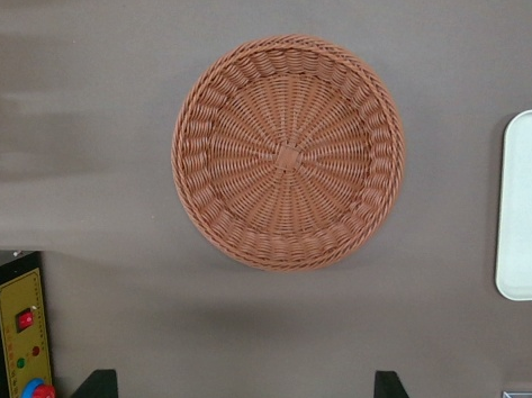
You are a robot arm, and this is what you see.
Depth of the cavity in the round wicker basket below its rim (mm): 47 millimetres
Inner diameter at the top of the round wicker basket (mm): 275 millimetres
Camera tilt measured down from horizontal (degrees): 82°
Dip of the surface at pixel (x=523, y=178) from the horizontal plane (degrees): 1°
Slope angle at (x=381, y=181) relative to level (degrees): 59°
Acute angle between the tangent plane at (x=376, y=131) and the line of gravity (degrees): 32°
